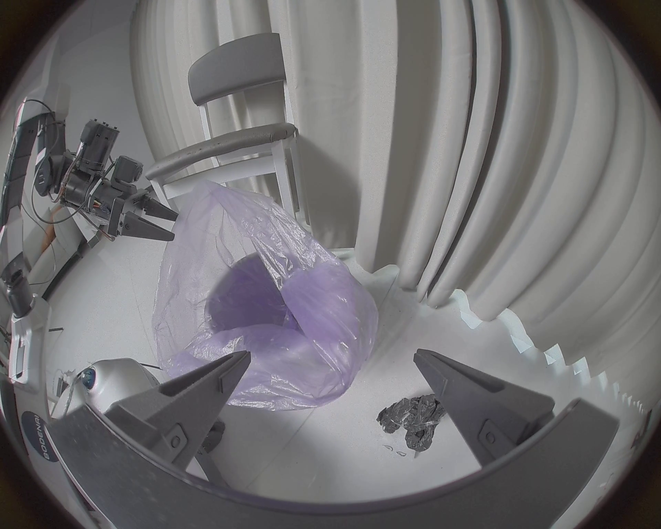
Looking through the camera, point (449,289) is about 41.0 cm away.
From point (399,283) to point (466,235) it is 26.5 cm.
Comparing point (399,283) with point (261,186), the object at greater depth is point (261,186).
